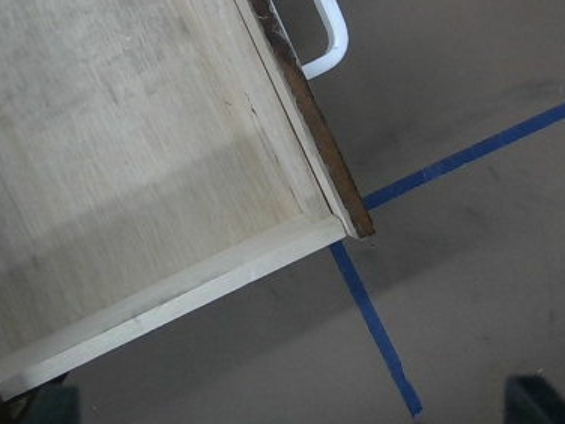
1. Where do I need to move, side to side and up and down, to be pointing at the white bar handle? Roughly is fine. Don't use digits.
Right: thirty-six millimetres; up: eighty-nine millimetres.
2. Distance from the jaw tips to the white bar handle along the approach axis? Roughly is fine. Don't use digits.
One hundred ninety-one millimetres.
